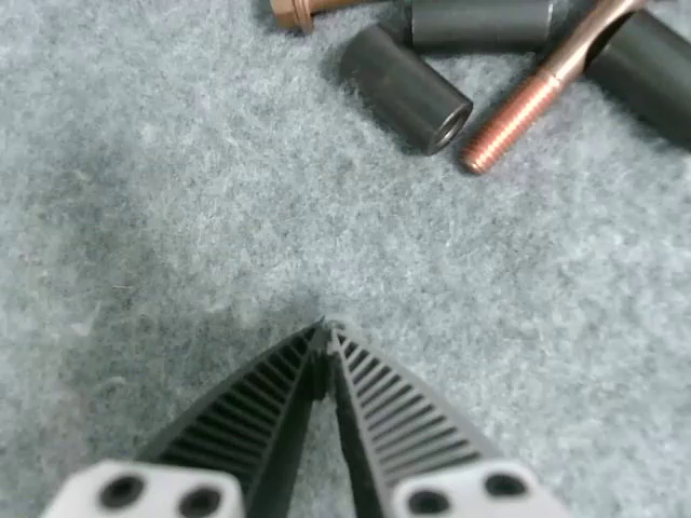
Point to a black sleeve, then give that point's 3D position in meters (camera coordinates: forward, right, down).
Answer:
(405, 90), at (0.124, 0.015, -0.043)

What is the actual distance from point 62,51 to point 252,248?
94mm

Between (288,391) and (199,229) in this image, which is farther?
(199,229)

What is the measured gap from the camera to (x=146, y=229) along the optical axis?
0.149 m

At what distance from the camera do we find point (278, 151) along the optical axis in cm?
14.3

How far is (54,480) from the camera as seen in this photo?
0.149 meters

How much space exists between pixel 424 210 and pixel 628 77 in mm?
57

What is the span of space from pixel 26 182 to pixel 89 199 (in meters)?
0.025

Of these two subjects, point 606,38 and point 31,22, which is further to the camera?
point 31,22

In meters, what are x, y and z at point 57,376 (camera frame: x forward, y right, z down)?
(0.151, -0.089, 0.036)

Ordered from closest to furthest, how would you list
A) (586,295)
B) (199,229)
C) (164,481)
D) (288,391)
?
(164,481)
(288,391)
(586,295)
(199,229)

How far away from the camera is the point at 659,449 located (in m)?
0.118

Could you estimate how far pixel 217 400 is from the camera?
0.318ft

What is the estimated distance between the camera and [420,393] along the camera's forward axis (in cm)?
9.8

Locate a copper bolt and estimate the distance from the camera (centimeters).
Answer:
(544,87), 12.0 centimeters

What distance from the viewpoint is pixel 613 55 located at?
115 mm

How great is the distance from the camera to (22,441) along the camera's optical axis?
5.95 inches

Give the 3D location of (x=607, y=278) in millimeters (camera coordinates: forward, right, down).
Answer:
(123, 66, 5)
